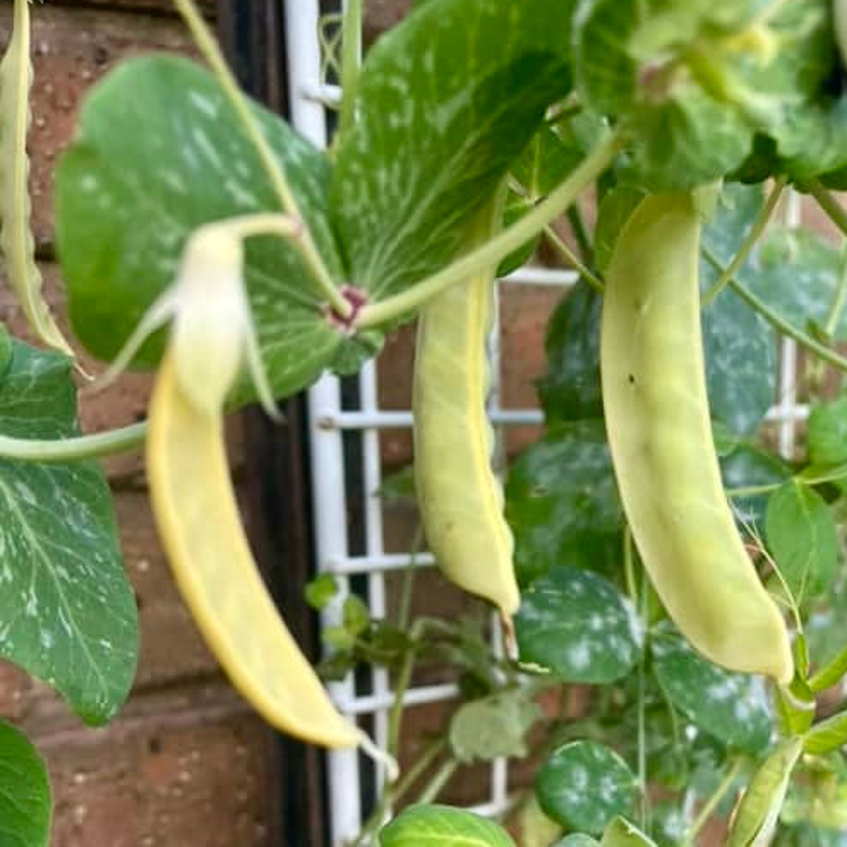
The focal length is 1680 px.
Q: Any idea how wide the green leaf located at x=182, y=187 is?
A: ~1.4 inches
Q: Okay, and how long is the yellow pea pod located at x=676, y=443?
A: ~2.9 inches
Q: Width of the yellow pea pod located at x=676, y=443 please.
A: ~0.6 inches
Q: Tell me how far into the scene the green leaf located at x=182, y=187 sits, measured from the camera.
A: ~8.3 inches
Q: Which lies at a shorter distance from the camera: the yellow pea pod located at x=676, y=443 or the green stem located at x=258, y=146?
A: the green stem
